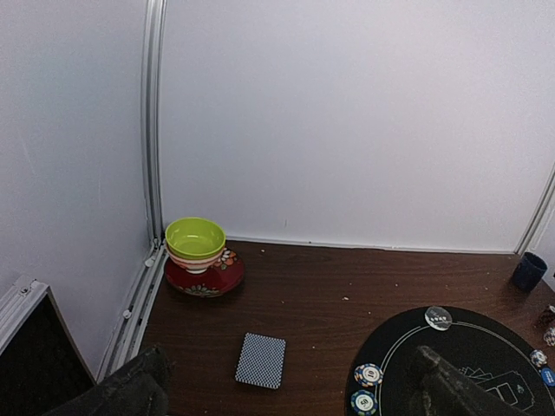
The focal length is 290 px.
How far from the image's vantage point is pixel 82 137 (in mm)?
312

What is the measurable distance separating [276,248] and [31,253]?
50.4cm

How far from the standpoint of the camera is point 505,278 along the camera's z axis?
66.4cm

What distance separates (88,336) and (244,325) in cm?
25.4

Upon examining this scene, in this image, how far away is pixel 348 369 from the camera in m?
0.406

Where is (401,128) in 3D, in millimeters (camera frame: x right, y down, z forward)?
(257, -195, 591)

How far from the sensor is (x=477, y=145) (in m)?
0.616

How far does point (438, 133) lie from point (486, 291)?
414mm

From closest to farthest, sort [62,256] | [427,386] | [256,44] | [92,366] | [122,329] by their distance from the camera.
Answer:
[427,386], [62,256], [92,366], [122,329], [256,44]

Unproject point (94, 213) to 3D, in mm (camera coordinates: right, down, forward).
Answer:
(-280, -5, 367)

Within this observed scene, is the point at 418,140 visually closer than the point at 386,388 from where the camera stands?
No

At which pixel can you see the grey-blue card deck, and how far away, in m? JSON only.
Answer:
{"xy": [261, 359], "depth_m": 0.390}

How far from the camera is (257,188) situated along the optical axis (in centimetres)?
63.9

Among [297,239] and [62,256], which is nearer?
[62,256]

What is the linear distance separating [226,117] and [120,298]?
0.409m

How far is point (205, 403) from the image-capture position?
327mm

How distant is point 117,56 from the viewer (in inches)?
14.15

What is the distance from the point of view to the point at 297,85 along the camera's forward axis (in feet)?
1.764
